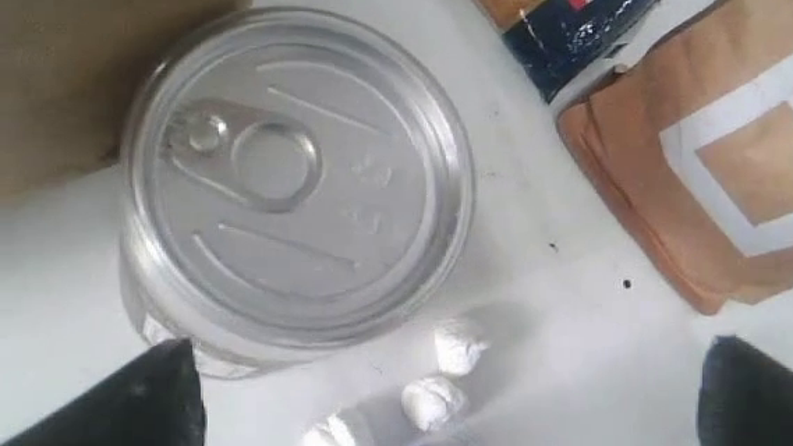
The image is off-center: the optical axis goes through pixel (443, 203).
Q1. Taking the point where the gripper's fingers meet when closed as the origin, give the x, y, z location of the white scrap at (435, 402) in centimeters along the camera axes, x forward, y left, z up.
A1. (13.5, 0.5, -4.2)

